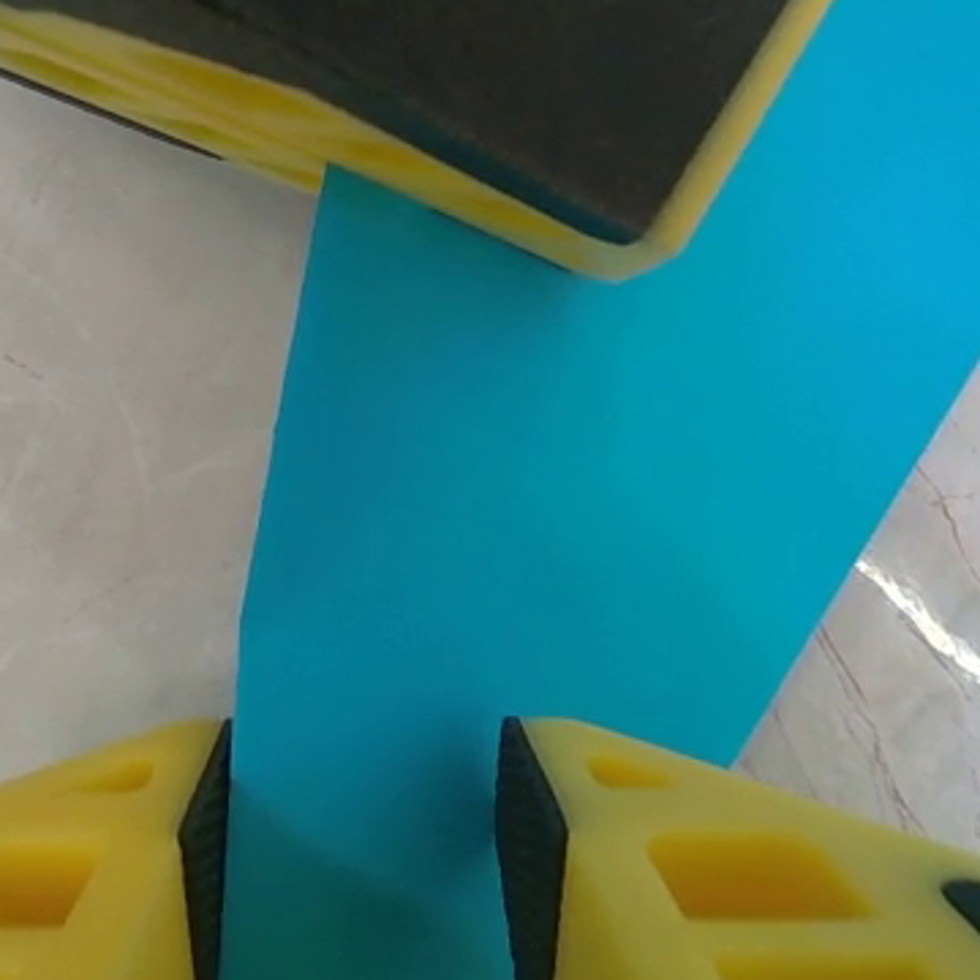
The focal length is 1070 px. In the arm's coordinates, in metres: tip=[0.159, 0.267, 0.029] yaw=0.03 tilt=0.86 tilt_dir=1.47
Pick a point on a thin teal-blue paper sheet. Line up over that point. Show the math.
Thin teal-blue paper sheet: at (567, 496)
Where the gripper would land: (355, 778)
Offset right in the picture: about 0.023 m
Offset up in the picture: about 0.029 m
Picture right, in the arm's axes = (cos(yaw), sin(yaw)) = (cos(0.03), sin(0.03)) = (1.000, 0.030)
Picture up, in the arm's axes = (-sin(yaw), cos(yaw)) = (-0.030, 1.000)
Move = offset right * picture right + offset up * picture up = 0.023 * (1.000, 0.030) + 0.029 * (-0.030, 1.000) = (0.022, 0.030) m
New position = tip + move = (0.159, 0.267) + (0.022, 0.030) = (0.181, 0.297) m
Distance to move = sqrt(0.022^2 + 0.030^2) = 0.037 m
Lined up before the move (within 0.02 m)? 0.037 >= 0.02, so no
